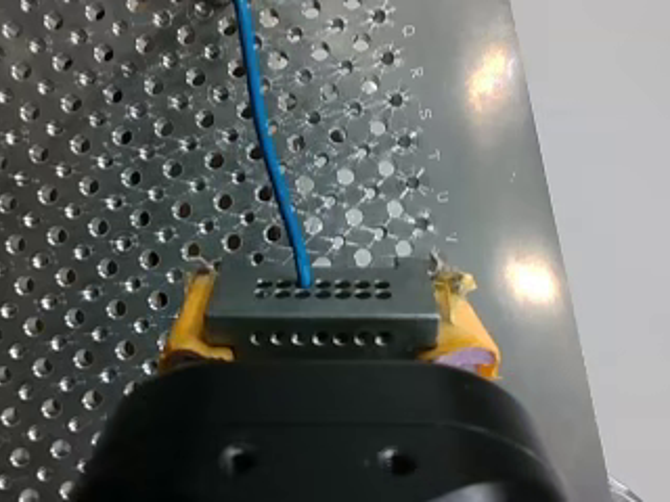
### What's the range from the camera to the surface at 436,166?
12.1 in

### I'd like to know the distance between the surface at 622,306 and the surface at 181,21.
10.3 in

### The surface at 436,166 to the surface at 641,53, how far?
4.9 in

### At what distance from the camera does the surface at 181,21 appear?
11.9 in

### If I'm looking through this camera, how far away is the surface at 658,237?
13.0 in

